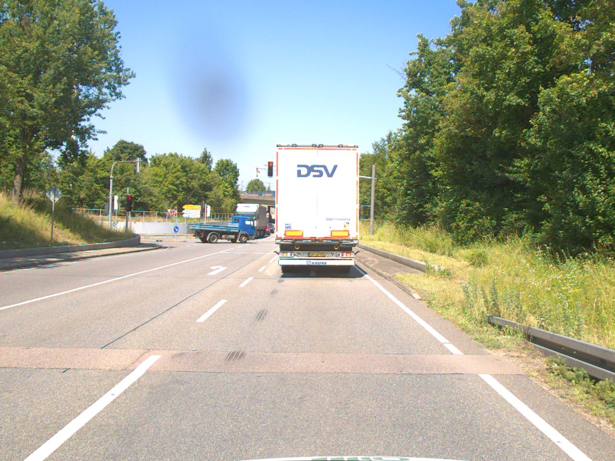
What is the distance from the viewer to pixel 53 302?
12.2 m

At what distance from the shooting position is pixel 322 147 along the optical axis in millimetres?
18759

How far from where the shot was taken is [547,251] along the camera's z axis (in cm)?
1646

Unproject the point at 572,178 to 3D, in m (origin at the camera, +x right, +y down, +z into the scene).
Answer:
(6.82, -1.28, 15.77)

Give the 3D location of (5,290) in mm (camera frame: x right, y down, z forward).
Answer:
(-6869, 1298, 14356)

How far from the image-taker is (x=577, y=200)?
15456mm

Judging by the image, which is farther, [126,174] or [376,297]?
[126,174]

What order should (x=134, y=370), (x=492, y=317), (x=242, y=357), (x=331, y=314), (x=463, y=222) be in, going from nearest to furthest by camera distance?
1. (x=134, y=370)
2. (x=242, y=357)
3. (x=492, y=317)
4. (x=331, y=314)
5. (x=463, y=222)

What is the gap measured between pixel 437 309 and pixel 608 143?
7854 mm

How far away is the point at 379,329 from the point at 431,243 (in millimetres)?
19373

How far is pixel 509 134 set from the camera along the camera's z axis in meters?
21.2

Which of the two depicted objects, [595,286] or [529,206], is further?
[529,206]

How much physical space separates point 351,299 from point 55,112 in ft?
75.3

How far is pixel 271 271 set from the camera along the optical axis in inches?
849

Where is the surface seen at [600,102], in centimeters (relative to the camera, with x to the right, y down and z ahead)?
(742, -309, 1547)

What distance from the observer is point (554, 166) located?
694 inches

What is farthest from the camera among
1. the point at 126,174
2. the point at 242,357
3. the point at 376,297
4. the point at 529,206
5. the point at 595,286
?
the point at 126,174

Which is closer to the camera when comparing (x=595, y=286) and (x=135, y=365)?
(x=135, y=365)

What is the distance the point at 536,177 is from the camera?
2049cm

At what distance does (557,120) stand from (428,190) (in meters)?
17.7

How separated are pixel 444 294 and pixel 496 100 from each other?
10.1m

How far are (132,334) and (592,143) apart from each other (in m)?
11.9

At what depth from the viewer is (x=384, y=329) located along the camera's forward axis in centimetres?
935
